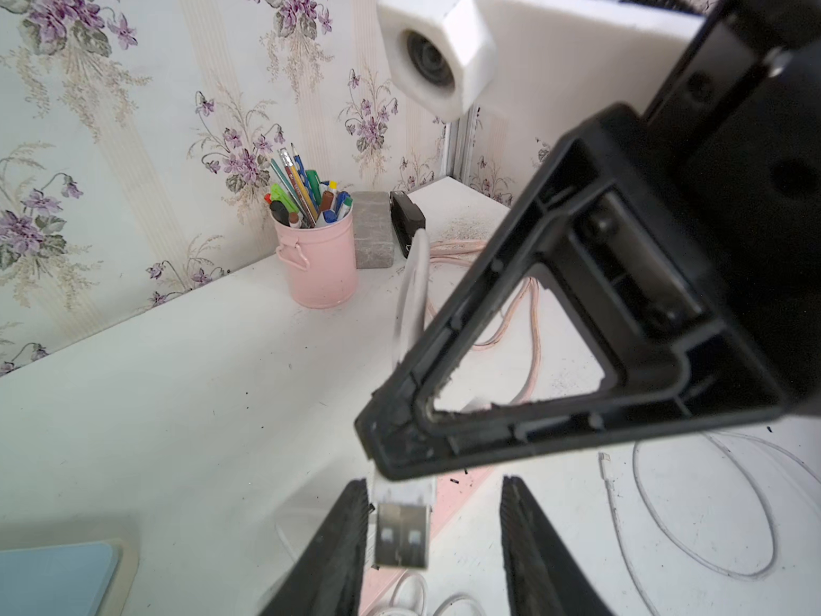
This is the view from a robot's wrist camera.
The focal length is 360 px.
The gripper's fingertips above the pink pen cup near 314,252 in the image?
nope
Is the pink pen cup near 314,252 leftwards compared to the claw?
yep
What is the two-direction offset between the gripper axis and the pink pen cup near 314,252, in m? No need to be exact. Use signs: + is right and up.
[-0.14, -0.06]
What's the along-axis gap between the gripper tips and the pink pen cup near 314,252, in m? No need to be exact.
0.32
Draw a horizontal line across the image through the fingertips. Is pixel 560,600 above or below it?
below
